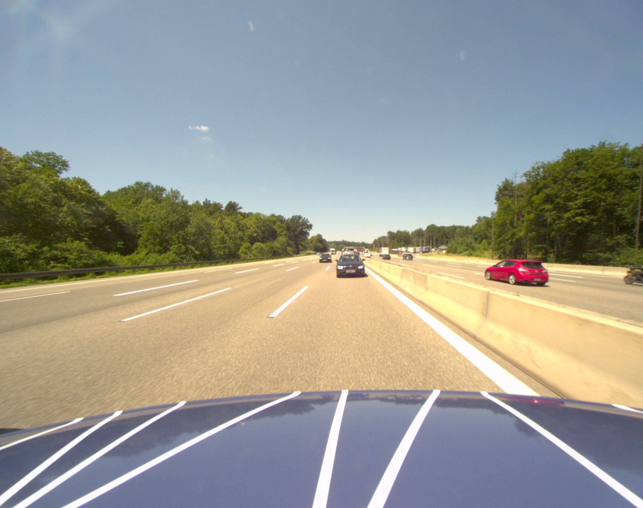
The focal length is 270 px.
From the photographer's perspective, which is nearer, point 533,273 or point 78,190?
point 533,273

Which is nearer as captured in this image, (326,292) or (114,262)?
(326,292)

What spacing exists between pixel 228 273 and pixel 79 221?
51.7ft

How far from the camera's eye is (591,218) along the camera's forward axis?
53.5 m

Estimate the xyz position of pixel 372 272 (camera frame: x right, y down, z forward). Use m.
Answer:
(3.96, 1.45, 20.41)

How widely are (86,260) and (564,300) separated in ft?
116

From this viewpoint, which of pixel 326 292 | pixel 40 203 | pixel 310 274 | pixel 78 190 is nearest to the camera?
pixel 326 292

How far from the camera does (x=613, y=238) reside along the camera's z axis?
4814 cm

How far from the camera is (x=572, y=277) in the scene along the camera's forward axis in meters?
11.4

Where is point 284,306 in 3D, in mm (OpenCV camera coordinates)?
(-1137, 1681, 8796)

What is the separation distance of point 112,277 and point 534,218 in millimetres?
80102

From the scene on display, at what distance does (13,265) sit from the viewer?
21.9m

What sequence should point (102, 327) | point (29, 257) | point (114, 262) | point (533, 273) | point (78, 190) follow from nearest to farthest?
point (102, 327)
point (533, 273)
point (29, 257)
point (114, 262)
point (78, 190)

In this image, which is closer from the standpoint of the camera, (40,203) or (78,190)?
(40,203)

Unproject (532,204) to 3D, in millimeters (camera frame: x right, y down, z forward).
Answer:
(54634, -12801, 65255)

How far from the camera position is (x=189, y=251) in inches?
1809

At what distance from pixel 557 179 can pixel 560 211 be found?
9387 millimetres

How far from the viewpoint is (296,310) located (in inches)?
315

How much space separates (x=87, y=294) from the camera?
13.5 meters

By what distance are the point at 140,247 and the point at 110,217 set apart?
907 cm

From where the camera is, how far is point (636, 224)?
4797cm

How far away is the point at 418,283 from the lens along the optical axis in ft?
27.8

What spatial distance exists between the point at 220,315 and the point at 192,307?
1.89m
